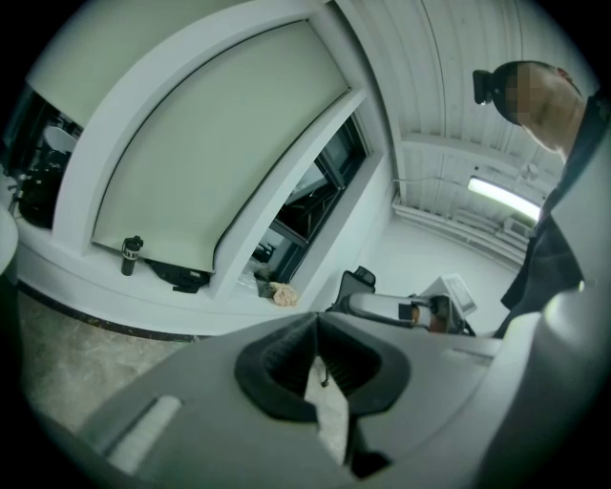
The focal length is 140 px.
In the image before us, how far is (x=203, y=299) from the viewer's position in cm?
69.6

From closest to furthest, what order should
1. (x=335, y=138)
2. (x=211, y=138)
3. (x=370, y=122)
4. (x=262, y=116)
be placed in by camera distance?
(x=211, y=138) < (x=262, y=116) < (x=370, y=122) < (x=335, y=138)

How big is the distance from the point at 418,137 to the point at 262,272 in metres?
2.23

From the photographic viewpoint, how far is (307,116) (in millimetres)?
828

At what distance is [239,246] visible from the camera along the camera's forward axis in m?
0.75

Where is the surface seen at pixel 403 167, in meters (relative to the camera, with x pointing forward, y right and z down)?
(1.524, 1.191, -0.960)

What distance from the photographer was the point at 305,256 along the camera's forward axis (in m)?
1.46

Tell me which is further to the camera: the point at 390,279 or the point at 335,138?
the point at 390,279

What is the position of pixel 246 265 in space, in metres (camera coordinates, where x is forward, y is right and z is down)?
(1.147, -0.535, 0.198)

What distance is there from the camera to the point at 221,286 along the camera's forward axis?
72.8 centimetres

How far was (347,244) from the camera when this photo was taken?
1.56 m

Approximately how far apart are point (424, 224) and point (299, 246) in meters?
2.12

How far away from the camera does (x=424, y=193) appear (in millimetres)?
1854

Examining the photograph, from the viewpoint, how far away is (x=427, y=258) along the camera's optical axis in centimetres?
191.8

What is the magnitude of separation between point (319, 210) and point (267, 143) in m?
0.90

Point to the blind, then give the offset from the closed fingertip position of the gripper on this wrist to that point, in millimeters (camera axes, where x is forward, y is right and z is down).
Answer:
(219, 153), offset (495, -483, -521)

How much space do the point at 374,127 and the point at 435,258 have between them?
2.07 metres

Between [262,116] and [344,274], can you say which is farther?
[344,274]
